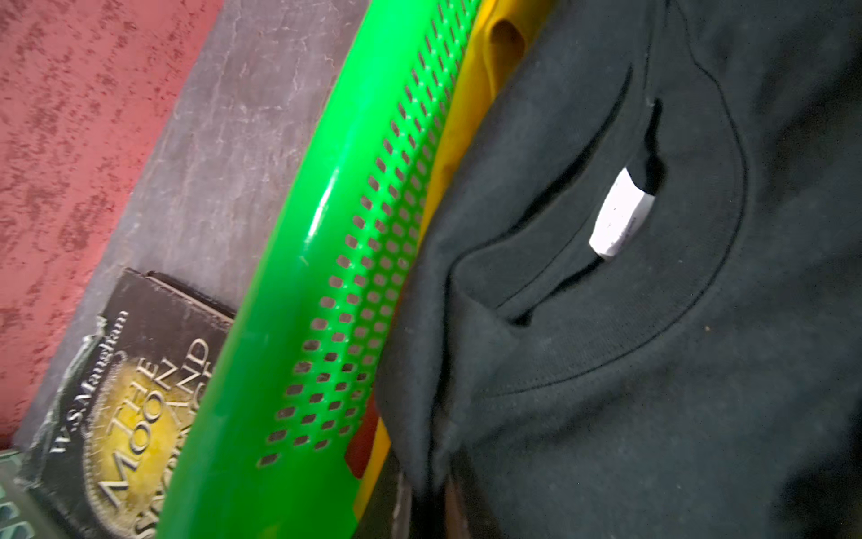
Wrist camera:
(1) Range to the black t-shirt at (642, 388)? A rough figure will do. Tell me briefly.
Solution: Estimated at 11 centimeters.
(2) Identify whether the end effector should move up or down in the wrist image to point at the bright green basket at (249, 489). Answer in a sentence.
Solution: It has to go down to point at the bright green basket.
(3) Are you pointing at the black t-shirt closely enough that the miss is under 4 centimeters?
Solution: No.
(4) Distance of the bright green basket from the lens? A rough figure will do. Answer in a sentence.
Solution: It's roughly 10 centimeters from the lens.
